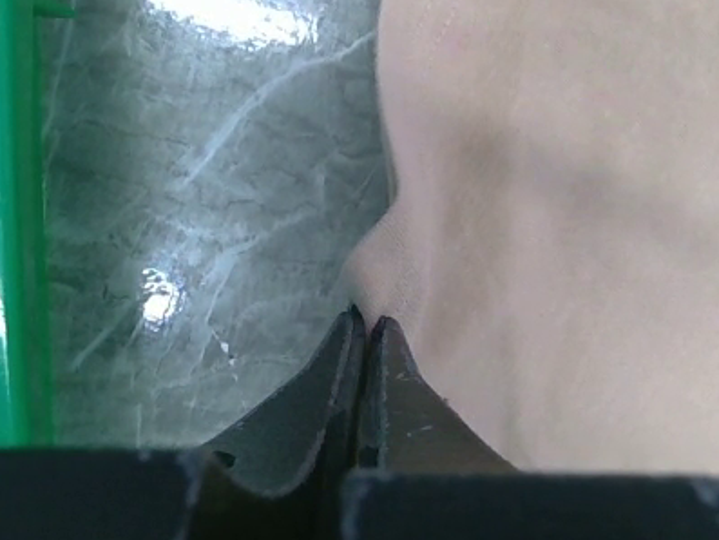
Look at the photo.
Is the point at <281, 419> or is the point at <506, 196> the farther one from the camera?
A. the point at <506, 196> B. the point at <281, 419>
A.
Could you estimate how far the point at <580, 4> is from the camera?
A. 81 millimeters B. 385 millimeters C. 37 millimeters D. 177 millimeters
D.
Please report the distance between the lens and the point at <93, 372>.
A. 284 millimeters B. 192 millimeters C. 421 millimeters D. 624 millimeters
B.
Give me the range from the camera to the point at <413, 55>.
A. 387 millimeters B. 178 millimeters
B.
For this image, determine the depth of the point at <254, 20>.
A. 174 millimeters B. 338 millimeters C. 90 millimeters
A.
Estimate the distance between the camera and the point at <526, 225>.
A. 190 millimeters B. 123 millimeters
A.
Estimate the distance that separates the point at <506, 196> and the point at <526, 225>.
10 millimeters
distance from the point at <580, 4> to the point at <281, 419>?
A. 139 millimeters B. 99 millimeters C. 71 millimeters D. 195 millimeters
A.
